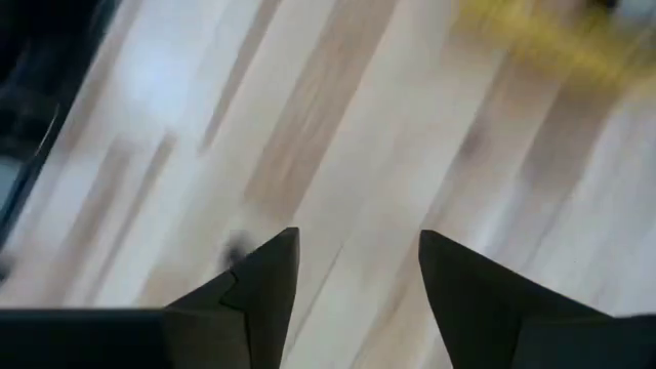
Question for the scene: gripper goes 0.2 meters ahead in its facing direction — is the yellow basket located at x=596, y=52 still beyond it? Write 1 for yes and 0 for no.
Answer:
0
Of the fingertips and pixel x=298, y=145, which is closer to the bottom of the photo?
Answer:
the fingertips
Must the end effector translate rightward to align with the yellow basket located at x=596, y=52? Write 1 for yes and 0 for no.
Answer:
1
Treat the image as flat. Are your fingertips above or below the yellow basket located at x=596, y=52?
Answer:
below
